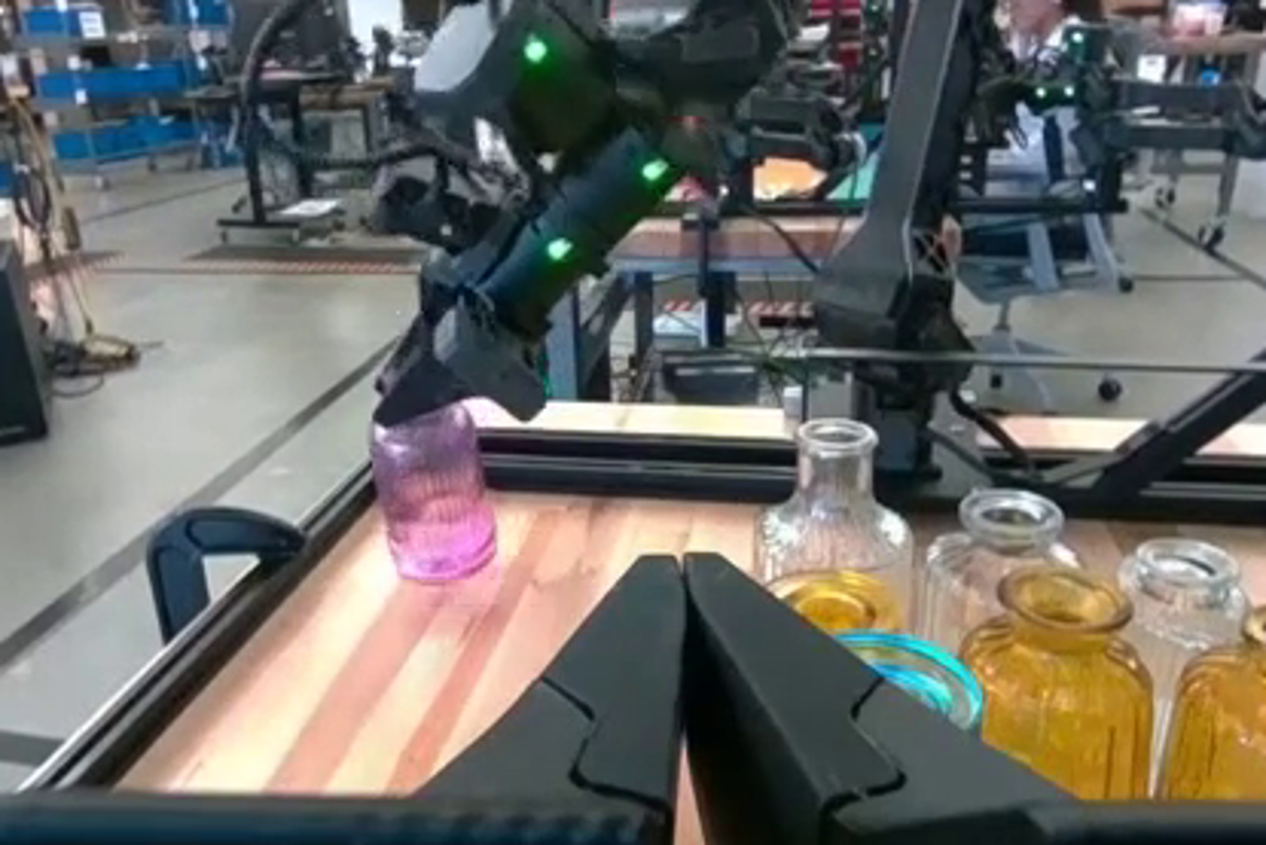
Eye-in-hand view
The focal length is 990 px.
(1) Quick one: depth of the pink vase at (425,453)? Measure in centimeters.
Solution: 55.5 cm
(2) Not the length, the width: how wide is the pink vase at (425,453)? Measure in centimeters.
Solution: 6.2 cm
